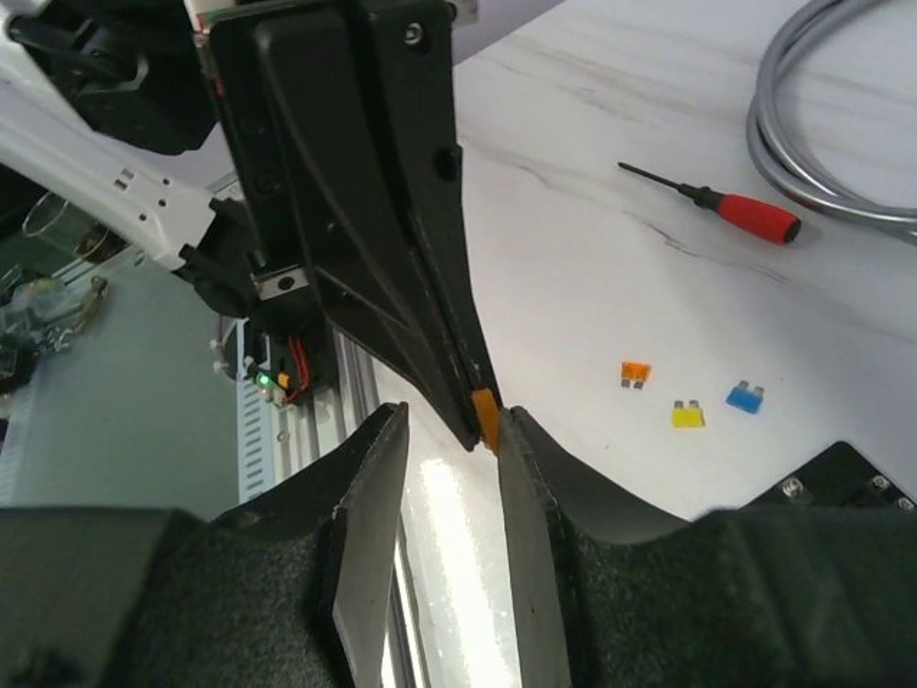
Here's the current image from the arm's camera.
### Is the blue fuse located at 742,397 left or right of the gripper, and by how much (centimetres)?
Approximately 19.0 cm right.

### Determine the axial distance between the fingertips and the blue fuse located at 742,397. [centimetres]
Around 12.9 cm forward.

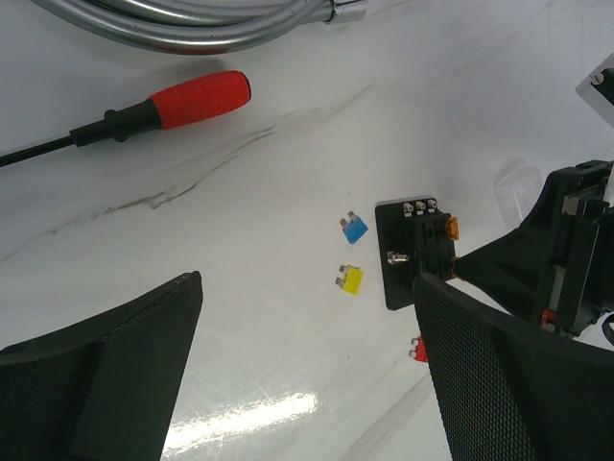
### Is the yellow fuse located at 350,280 left or right of the gripper, and by how much (centimetres)?
Approximately 3.9 cm right.

### Determine the axial distance between the fingertips and the blue fuse located at 355,228. [centimetres]
Around 10.2 cm forward.

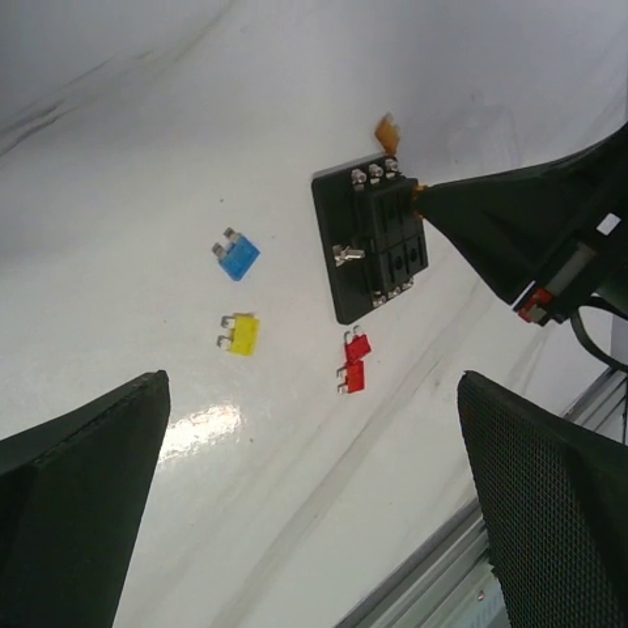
### Is the blue fuse located at 238,255 left or right of the gripper, and by how much (centimetres)?
Approximately 2.9 cm left.

### Determine the axial distance between the fingertips and the blue fuse located at 238,255. [centimetres]
Around 9.5 cm forward.

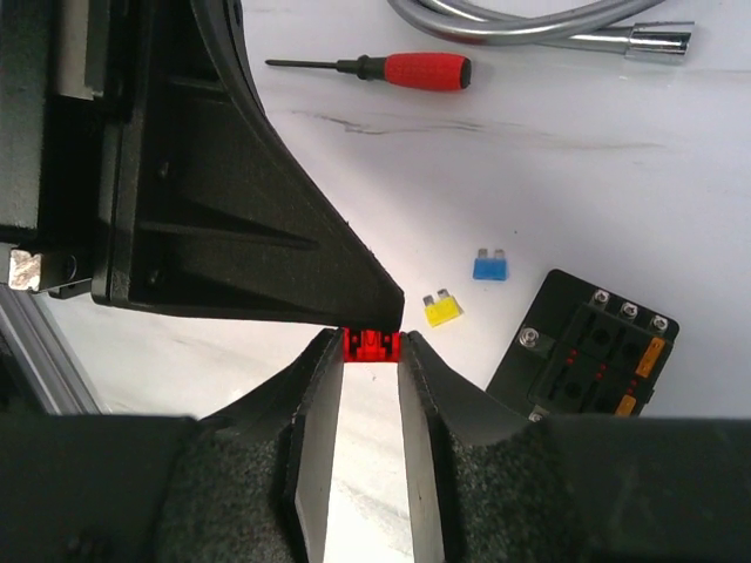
### Is the red fuse located at 364,345 left or right of the gripper, and by how much (centimetres)?
Approximately 0.1 cm right.

### Determine the axial distance between the fingertips and the red-handled screwdriver located at 426,70. [centimetres]
Around 21.3 cm forward.

